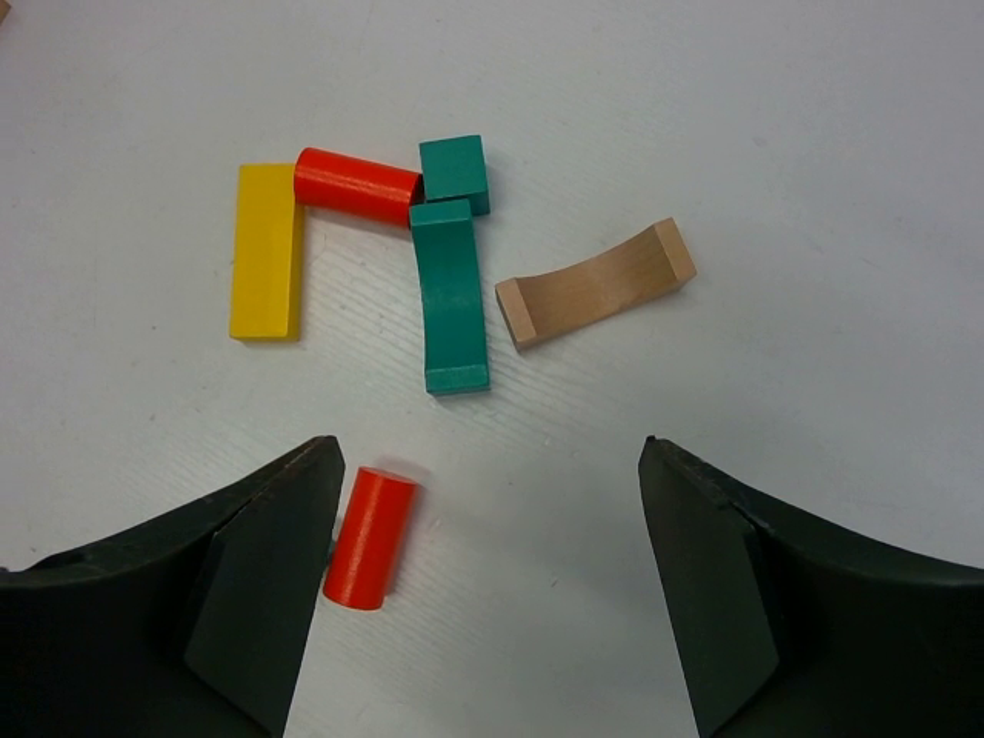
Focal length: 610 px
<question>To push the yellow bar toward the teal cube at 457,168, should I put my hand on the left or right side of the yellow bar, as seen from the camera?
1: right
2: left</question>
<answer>2</answer>
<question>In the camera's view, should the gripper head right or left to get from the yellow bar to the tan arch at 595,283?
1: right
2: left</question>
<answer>1</answer>
